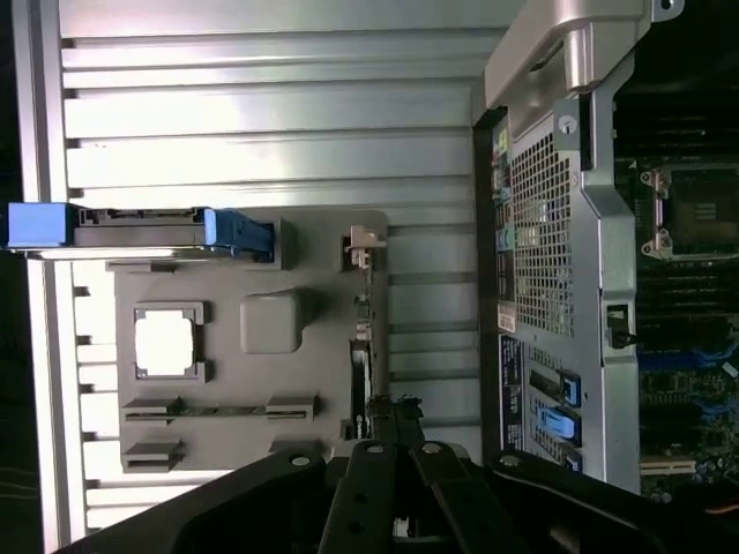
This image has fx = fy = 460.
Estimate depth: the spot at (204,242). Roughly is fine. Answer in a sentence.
The spot at (204,242) sits about 21 centimeters away.
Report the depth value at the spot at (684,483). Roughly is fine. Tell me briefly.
Depth: 36 centimeters.
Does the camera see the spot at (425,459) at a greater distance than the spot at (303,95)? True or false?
False.
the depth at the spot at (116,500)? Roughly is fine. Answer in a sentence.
I'd estimate 37 centimeters.
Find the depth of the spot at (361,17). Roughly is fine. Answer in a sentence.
The camera is 36 centimeters from the spot at (361,17).
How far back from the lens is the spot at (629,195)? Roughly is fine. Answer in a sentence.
The depth is 35 centimeters.
